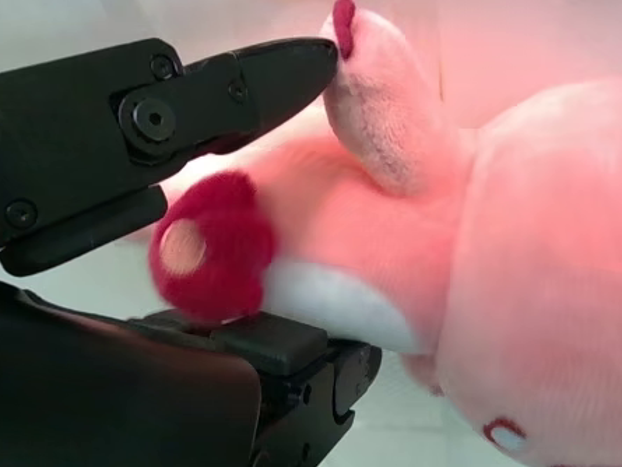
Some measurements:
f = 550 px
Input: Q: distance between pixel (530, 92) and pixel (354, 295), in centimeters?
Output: About 9.4 cm.
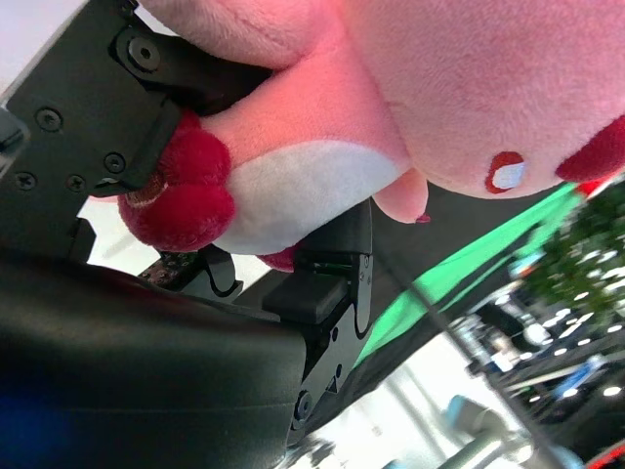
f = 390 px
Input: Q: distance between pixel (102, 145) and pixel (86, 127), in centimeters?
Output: About 0.4 cm.
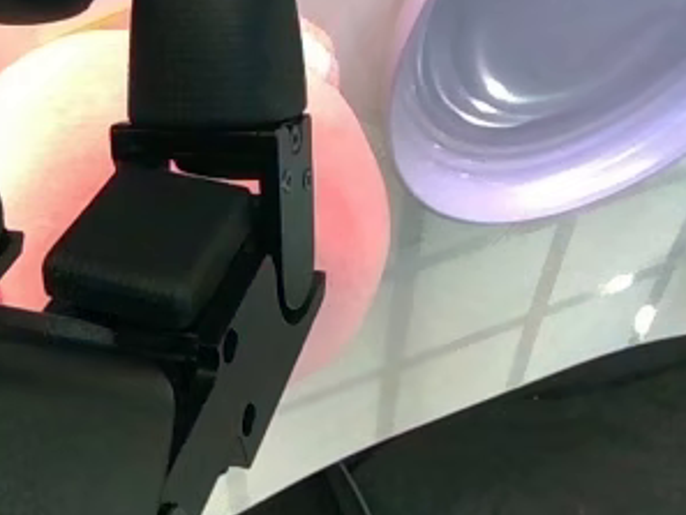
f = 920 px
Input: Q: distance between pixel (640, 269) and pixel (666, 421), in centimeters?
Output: About 46.9 cm.
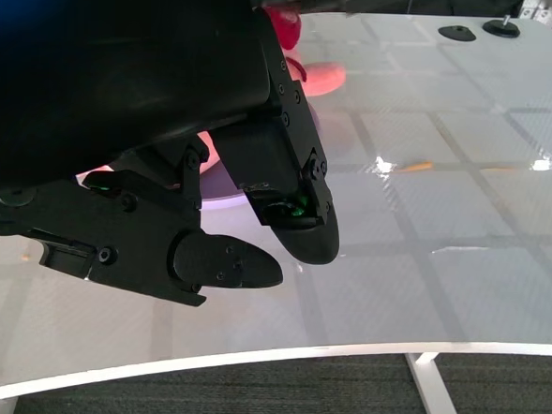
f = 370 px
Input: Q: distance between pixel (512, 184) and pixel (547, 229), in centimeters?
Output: About 5.3 cm.
